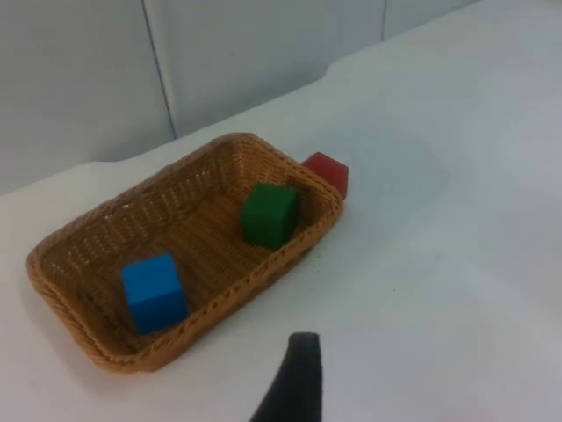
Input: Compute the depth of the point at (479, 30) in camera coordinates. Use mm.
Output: 943 millimeters
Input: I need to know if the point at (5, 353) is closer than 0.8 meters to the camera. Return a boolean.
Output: True
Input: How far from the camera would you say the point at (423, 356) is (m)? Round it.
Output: 0.51 meters
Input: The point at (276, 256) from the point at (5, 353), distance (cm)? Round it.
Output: 28 centimeters
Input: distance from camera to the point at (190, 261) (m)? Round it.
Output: 0.59 meters
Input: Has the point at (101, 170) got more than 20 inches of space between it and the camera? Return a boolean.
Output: True
